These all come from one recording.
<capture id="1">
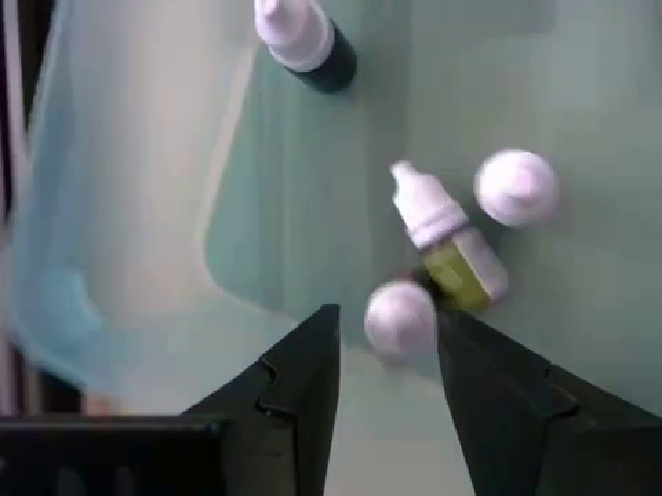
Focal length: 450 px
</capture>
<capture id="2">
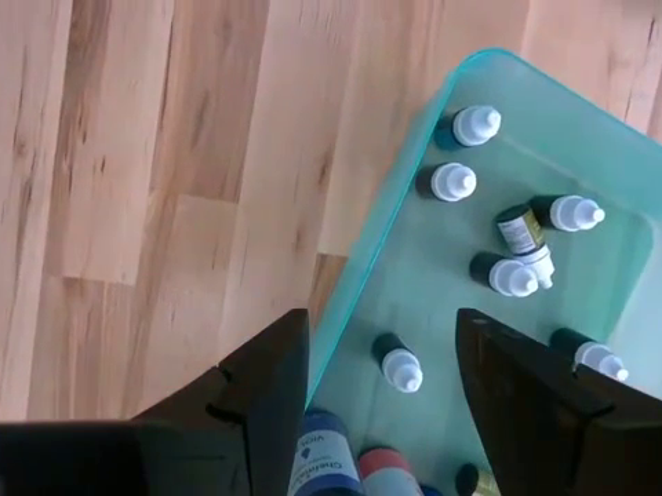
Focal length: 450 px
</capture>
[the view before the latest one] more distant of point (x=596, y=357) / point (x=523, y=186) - point (x=596, y=357)
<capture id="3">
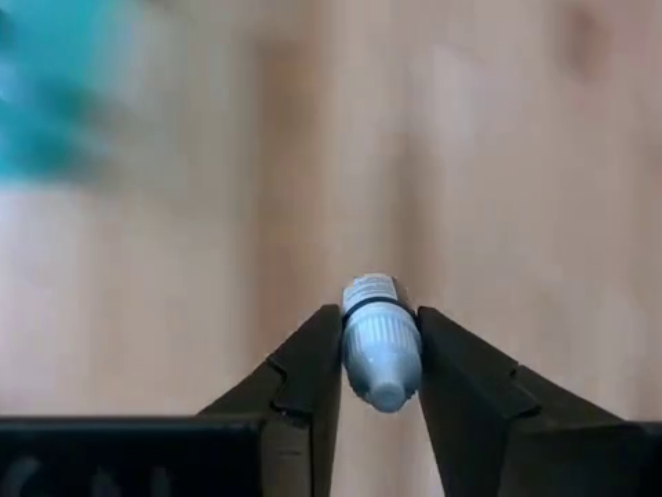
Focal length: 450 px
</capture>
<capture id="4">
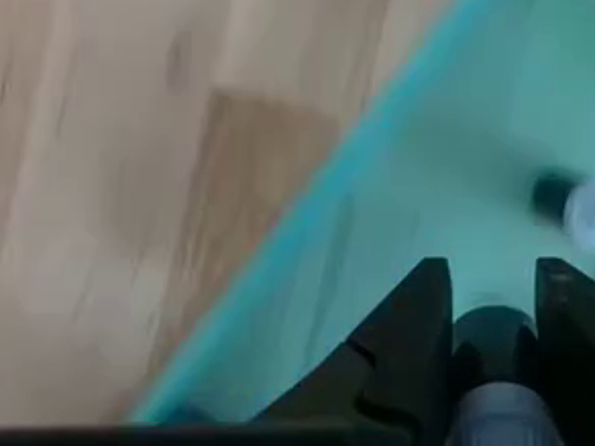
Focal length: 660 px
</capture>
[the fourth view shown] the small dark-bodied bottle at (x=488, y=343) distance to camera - 0.091 meters
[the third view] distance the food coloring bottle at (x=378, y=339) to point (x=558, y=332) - 0.133 meters
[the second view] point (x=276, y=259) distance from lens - 0.236 meters
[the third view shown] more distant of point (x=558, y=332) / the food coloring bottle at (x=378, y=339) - point (x=558, y=332)
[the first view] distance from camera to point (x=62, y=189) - 0.189 meters
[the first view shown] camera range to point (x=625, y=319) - 0.124 meters
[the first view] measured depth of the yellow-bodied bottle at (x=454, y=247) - 0.123 meters
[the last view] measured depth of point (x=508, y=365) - 0.085 meters
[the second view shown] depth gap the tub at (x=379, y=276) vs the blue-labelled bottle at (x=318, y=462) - 0.041 meters
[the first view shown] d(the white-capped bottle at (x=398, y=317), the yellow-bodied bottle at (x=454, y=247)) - 0.027 meters
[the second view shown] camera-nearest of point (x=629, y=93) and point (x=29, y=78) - point (x=29, y=78)
